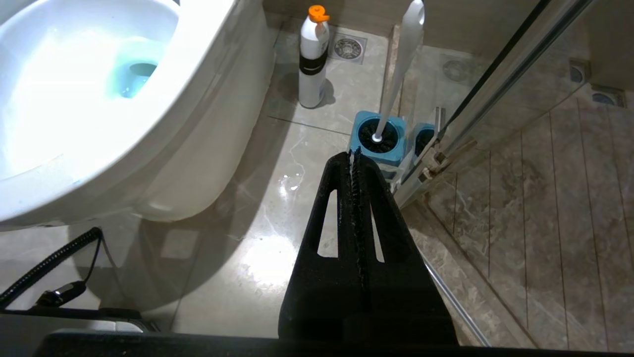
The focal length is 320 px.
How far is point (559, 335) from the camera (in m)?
0.647
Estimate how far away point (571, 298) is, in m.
0.677
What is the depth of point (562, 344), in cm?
62.8
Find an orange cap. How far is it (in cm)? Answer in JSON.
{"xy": [318, 15], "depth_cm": 59.6}
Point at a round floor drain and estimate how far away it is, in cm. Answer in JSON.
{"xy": [346, 46], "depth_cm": 93.0}
